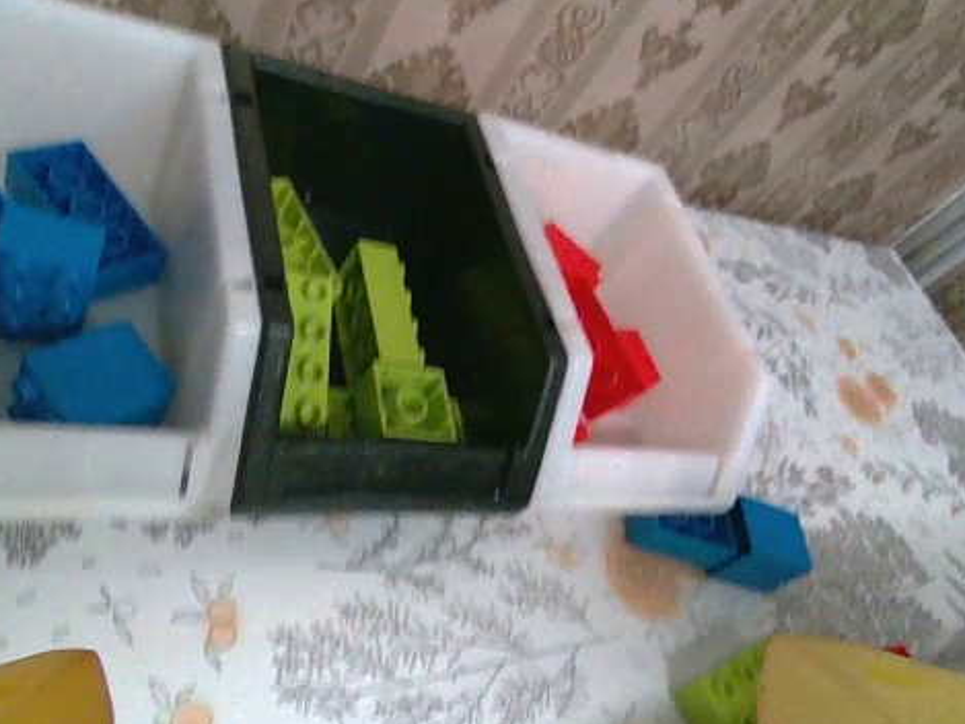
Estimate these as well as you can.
**Question:** What's the range from the camera to the blue lego?
**Answer:** 14.9 in

**Question:** If the gripper were to line up with the blue lego, would it shift left or right?
**Answer:** right

